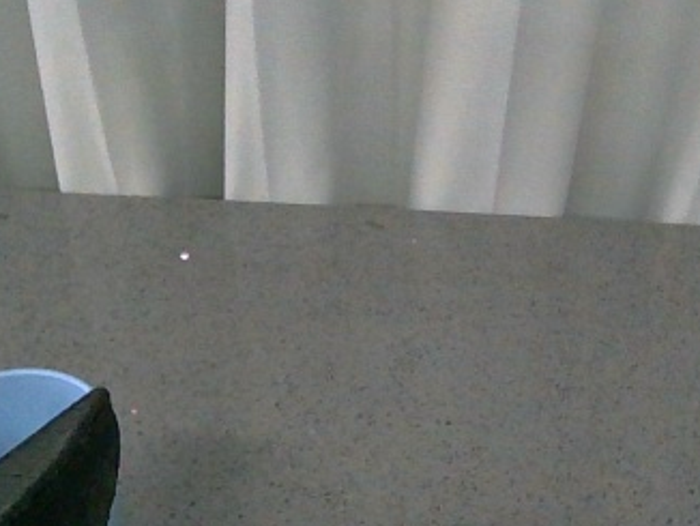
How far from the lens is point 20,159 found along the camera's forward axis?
28.65 inches

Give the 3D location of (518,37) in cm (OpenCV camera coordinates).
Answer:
(11.9, -15.9, 59.7)

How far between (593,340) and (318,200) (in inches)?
10.20

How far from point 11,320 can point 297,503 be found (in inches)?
9.67

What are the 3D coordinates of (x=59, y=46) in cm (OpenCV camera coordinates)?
(-21.0, -15.7, 62.3)

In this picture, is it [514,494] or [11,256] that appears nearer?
[514,494]

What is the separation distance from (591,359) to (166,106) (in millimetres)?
380

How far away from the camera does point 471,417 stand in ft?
1.592

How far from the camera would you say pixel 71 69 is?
0.634 metres

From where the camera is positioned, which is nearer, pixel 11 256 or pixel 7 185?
pixel 11 256

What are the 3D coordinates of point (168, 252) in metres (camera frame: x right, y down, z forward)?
(-0.132, -0.008, 0.633)

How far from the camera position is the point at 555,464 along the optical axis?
1.492 feet

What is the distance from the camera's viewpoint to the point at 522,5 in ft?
1.911

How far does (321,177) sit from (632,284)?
25.4 cm

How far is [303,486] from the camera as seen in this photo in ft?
1.444

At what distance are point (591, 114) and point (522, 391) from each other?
25.0cm

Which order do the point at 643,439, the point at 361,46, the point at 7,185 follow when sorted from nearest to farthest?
the point at 643,439
the point at 361,46
the point at 7,185

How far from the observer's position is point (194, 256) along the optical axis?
0.630m

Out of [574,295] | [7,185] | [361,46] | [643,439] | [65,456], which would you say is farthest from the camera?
[7,185]

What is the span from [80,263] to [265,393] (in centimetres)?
20.1

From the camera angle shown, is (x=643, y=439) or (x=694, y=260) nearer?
(x=643, y=439)

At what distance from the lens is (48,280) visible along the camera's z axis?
1.970 ft

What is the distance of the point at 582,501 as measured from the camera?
0.433 metres
